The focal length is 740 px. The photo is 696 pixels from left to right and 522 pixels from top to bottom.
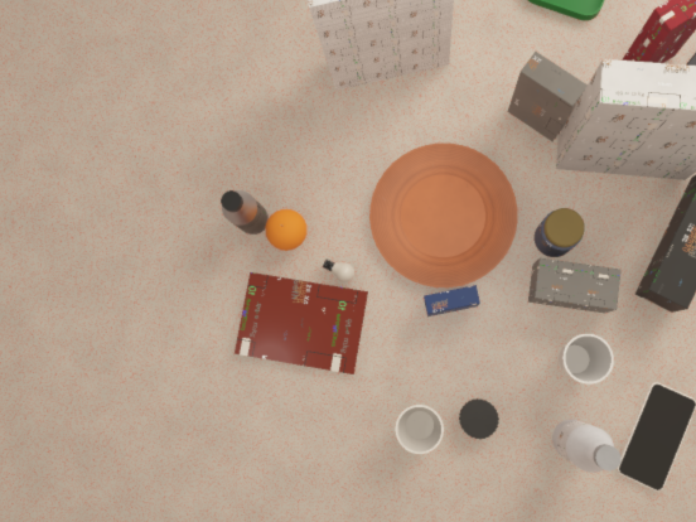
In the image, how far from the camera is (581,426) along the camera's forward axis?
101.1cm

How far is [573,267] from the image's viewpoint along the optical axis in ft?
3.56

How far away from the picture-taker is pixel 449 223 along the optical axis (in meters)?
1.19

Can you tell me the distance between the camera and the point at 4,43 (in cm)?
131.8

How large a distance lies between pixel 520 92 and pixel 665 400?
51.4cm

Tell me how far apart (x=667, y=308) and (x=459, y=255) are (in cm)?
32.7

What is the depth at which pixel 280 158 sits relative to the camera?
1.24 m

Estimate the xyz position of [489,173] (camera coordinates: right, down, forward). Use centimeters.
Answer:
(22.8, -14.1, 118.4)

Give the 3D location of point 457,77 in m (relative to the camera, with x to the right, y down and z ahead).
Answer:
(0.181, -0.304, 1.224)

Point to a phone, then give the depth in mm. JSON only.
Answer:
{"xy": [656, 436], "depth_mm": 1106}

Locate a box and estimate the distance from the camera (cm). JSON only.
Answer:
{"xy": [662, 117], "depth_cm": 90.5}

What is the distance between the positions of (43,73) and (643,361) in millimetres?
1104

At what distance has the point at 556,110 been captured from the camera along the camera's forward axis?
3.518 feet

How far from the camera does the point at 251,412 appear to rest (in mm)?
1184

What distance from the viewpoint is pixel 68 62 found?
130.0 cm
